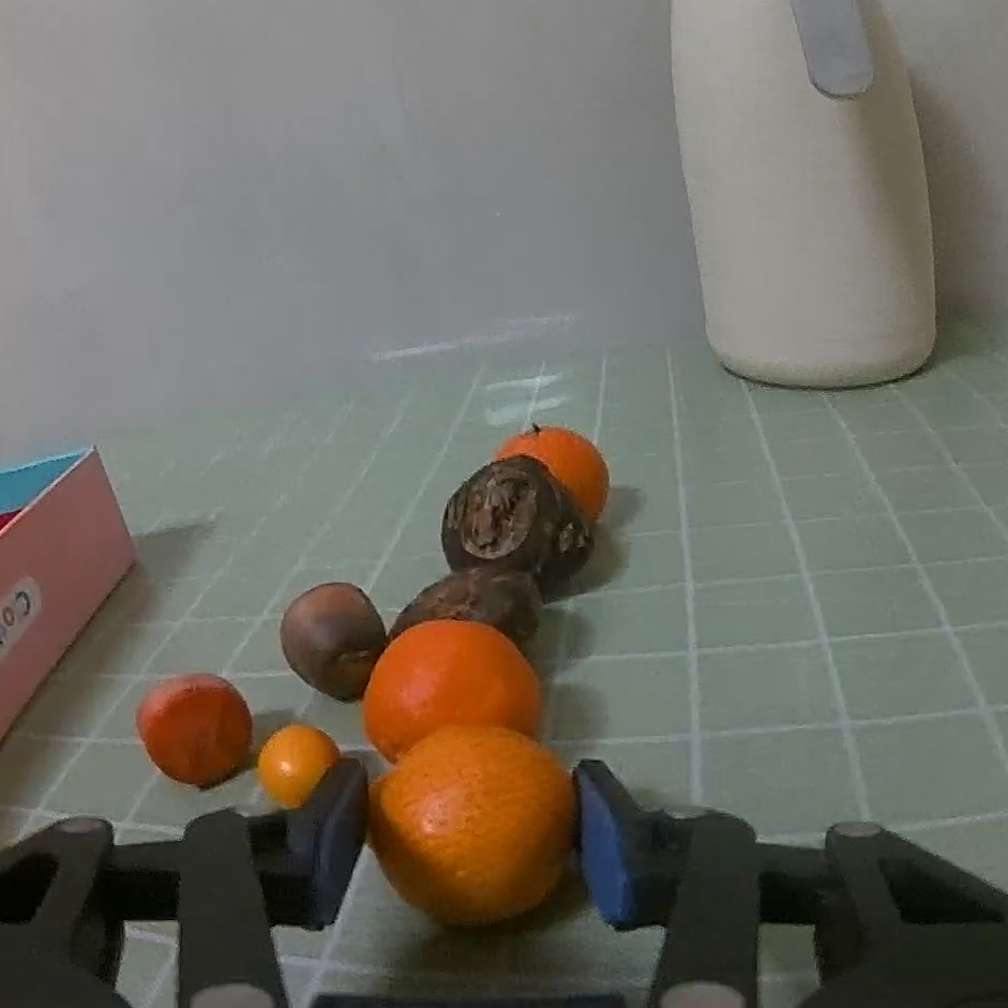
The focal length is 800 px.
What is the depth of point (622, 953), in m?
0.134
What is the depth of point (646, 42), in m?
0.380
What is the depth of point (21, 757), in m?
0.226
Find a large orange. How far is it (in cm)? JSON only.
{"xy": [475, 815], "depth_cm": 12.2}
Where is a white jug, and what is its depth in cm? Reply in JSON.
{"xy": [801, 158], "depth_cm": 28.8}
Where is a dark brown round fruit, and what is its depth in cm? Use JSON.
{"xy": [331, 627], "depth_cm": 21.0}
